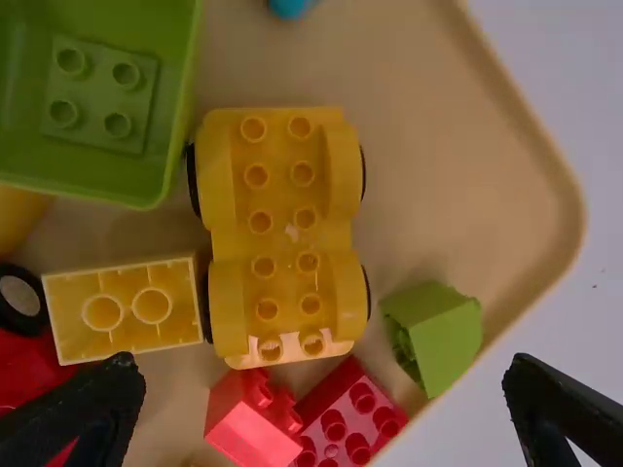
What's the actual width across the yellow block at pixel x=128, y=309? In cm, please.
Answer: 3.1 cm.
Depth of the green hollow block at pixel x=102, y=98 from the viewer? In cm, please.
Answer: 12.4 cm.
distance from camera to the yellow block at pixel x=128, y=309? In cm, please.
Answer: 13.4 cm.
